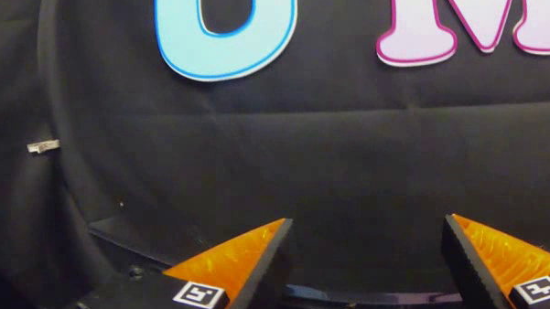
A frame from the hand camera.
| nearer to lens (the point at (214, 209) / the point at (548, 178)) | the point at (548, 178) |
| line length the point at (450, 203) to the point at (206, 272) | 429 mm |
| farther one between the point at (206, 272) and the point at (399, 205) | the point at (399, 205) |
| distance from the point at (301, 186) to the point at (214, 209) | 207 mm |
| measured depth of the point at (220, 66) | 467 mm |
